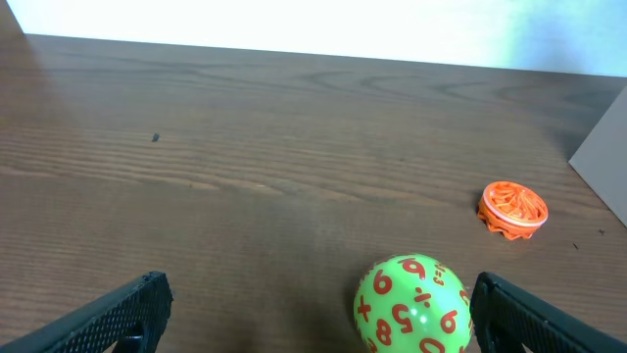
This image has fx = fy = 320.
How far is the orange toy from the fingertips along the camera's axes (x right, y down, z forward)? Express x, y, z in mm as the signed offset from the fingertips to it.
(164, -3, 166)
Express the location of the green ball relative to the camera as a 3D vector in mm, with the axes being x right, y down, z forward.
(48, 61, 158)
